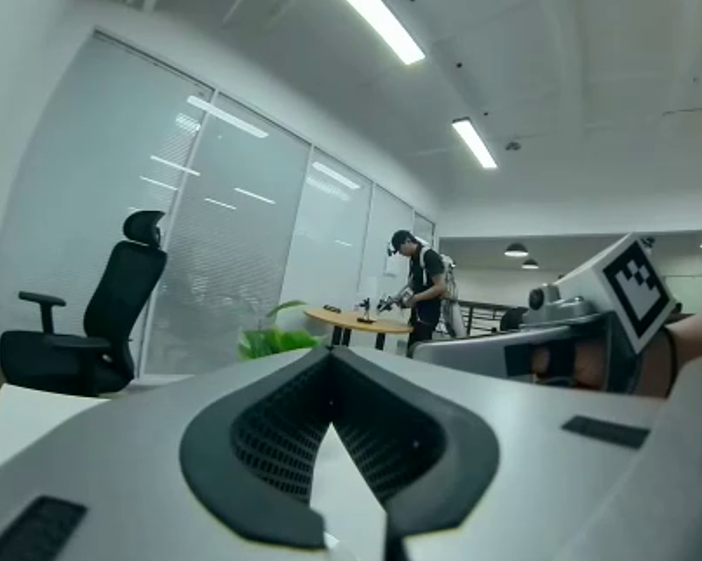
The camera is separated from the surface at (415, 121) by 11.3 ft.
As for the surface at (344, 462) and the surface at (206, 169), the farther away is the surface at (206, 169).
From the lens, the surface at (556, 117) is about 9.3 ft away.
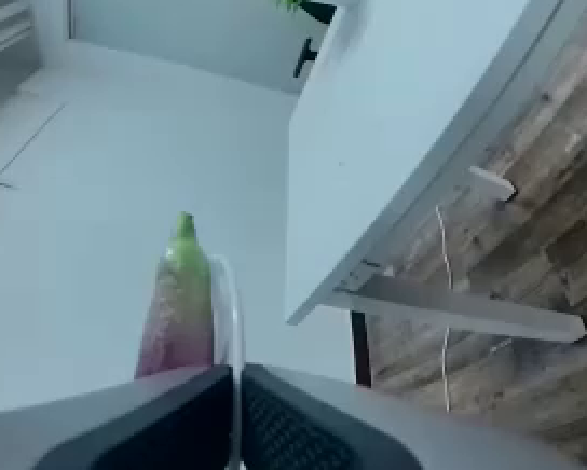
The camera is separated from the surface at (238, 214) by 6.2 ft.
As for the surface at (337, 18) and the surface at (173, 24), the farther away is the surface at (173, 24).
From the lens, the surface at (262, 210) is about 6.4 ft away.
